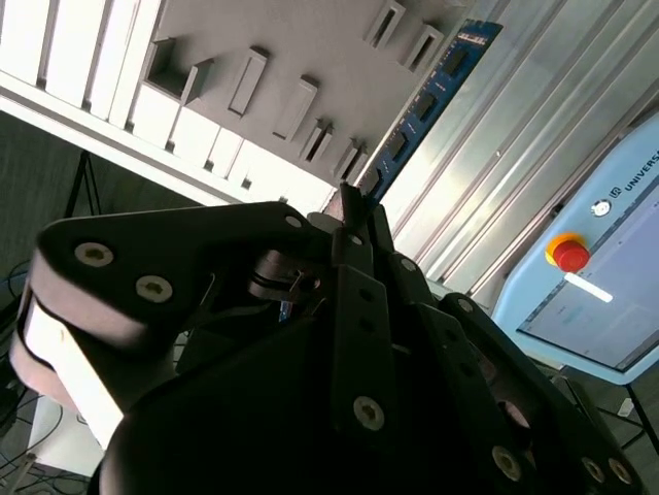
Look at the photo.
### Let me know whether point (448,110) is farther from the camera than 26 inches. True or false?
false

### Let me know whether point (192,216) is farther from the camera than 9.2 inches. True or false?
false

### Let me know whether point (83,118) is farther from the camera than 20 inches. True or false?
false

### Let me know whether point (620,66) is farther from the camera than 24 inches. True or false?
false

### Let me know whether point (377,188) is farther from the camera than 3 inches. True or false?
true

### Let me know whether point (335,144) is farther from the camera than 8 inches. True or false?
true

